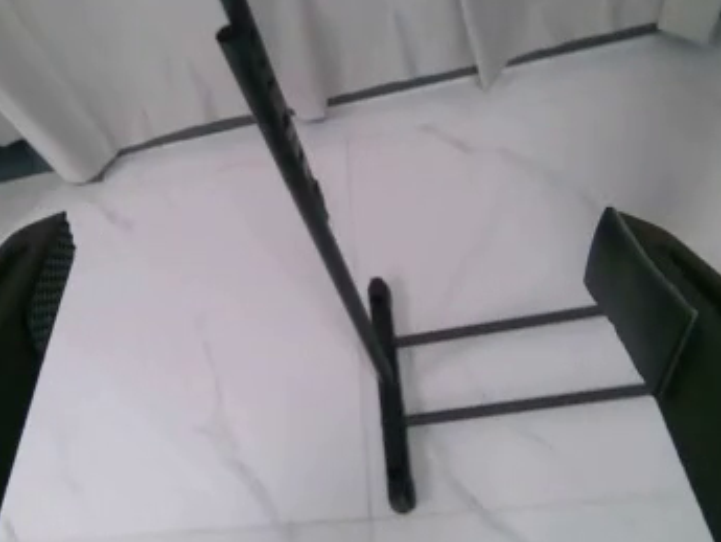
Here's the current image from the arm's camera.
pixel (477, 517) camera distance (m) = 1.05
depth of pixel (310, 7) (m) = 1.39
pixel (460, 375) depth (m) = 1.17
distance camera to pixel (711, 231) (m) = 1.21
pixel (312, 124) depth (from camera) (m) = 1.54
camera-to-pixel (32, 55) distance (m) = 1.33
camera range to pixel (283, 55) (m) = 1.42
